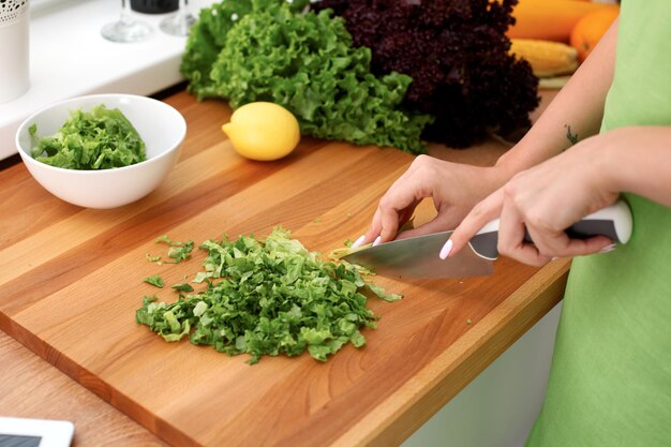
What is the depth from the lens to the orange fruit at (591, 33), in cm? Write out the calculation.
Edge pixels: (618, 6), (578, 58)
True size parallel to the image plane ≈ 13.2 cm
Size in pixels = √((618 - 578)² + (58 - 6)²) = 66 px
Focal length ≈ 890 px
Depth = focal length × true size / size in pixels = 890 × 13.2 / 66 = 178.0 cm
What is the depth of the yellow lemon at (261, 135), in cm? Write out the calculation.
Edge pixels: (222, 130), (300, 130)
True size parallel to the image plane ≈ 12.6 cm
Size in pixels = 300 - 222 = 78 px
Depth = focal length × true size / size in pixels = 890 × 12.6 / 78 = 143.8 cm
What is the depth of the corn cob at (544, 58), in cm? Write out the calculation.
Edge pixels: (510, 51), (578, 55)
True size parallel to the image plane ≈ 13.2 cm
Size in pixels = √((578 - 510)² + (55 - 51)²) = 68 px
Depth = focal length × true size / size in pixels = 890 × 13.2 / 68 = 172.8 cm
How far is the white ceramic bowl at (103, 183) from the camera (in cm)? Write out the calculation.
Edge pixels: (14, 138), (185, 138)
True size parallel to the image plane ≈ 25.1 cm
Size in pixels = 185 - 14 = 171 px
Depth = focal length × true size / size in pixels = 890 × 25.1 / 171 = 130.6 cm
